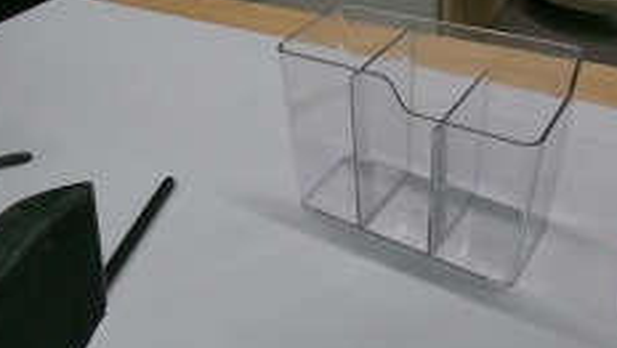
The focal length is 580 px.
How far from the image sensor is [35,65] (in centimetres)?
52.2

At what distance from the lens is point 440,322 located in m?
0.265

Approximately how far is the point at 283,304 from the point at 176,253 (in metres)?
0.072

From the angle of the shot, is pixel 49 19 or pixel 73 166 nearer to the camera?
pixel 73 166

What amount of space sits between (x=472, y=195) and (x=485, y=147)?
2.8 cm

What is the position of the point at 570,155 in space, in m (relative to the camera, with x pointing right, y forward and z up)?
(0.160, 0.351, 0.011)

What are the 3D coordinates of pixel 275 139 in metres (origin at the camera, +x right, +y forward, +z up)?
(-0.022, 0.394, 0.024)

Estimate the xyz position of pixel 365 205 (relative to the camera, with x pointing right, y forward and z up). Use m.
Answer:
(0.030, 0.302, -0.017)

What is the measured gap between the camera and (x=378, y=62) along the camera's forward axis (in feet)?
0.896

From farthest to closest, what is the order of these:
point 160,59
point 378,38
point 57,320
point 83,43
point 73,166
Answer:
1. point 83,43
2. point 160,59
3. point 73,166
4. point 378,38
5. point 57,320

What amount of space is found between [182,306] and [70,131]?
0.205m

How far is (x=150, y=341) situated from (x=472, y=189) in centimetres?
16.4

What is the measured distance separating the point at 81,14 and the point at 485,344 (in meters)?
0.538

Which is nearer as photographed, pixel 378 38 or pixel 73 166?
pixel 378 38

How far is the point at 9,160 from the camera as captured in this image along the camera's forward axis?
0.398 m

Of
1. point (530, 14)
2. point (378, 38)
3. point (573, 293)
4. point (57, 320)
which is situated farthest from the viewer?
point (530, 14)

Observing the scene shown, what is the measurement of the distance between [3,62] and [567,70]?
48.8cm

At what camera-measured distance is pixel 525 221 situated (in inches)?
9.76

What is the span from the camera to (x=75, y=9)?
2.053 feet

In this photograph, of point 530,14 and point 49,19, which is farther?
point 530,14

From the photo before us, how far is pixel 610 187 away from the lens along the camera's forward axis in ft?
1.068

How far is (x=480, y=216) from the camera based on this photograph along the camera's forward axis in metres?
0.259

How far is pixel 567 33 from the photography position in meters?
1.743
